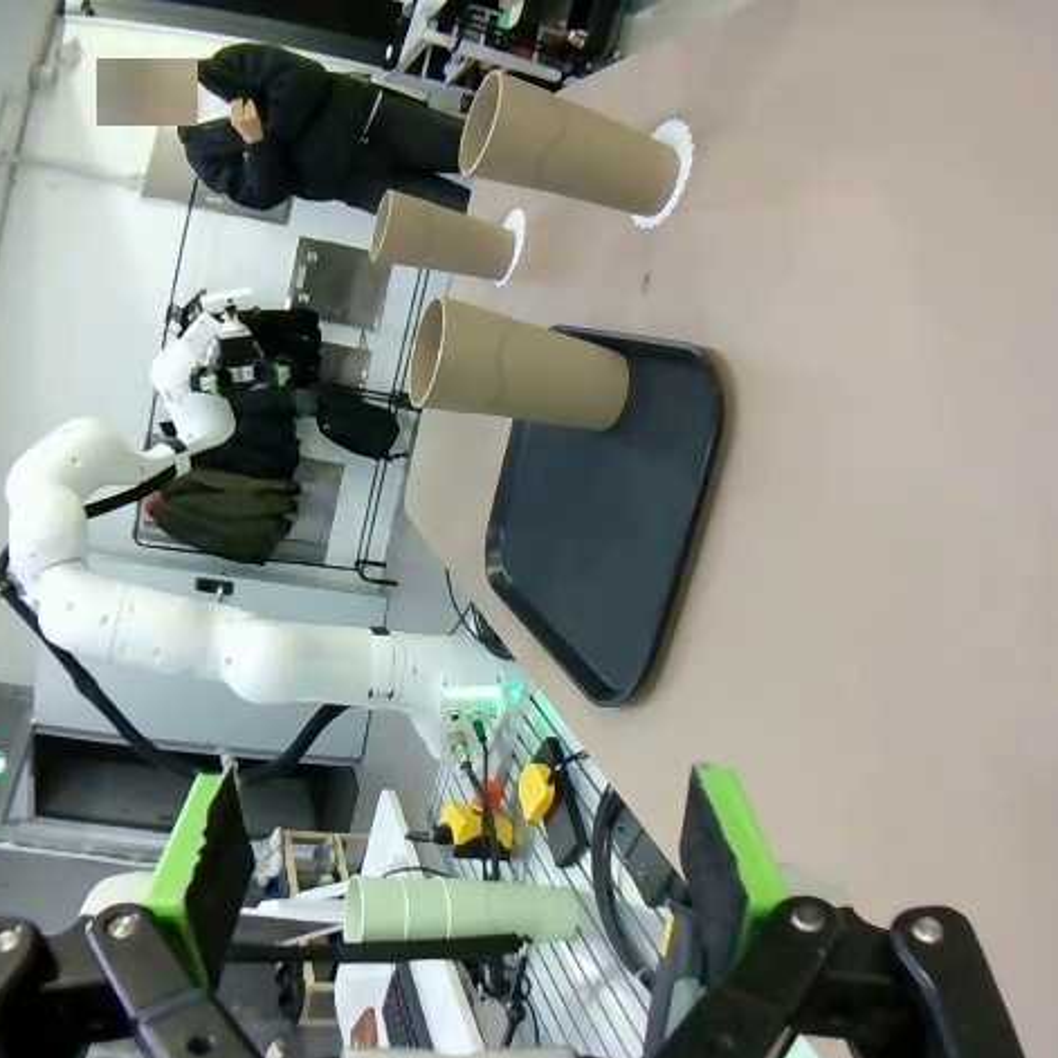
Prompt: Determine whether the cup at pixel 481,360 is narrower than 10 centimeters. Write 1 for yes and 0 for no.
Response: 1

Prompt: How far does the cup at pixel 481,360 extend at its longest in cm? Answer in a sentence.
Response: The length of the cup at pixel 481,360 is about 17.1 centimeters.

Prompt: How far does the tray at pixel 591,537 sit from the cup at pixel 481,360 in cm? Answer in a sentence.
Response: Taking depth into account, the cup at pixel 481,360 and the tray at pixel 591,537 are 17.3 centimeters apart.

Prompt: What distance is the tray at pixel 591,537 from the camera at in cm? Answer in a sentence.
Response: The z-distance from the camera to the tray at pixel 591,537 is 64.6 centimeters.

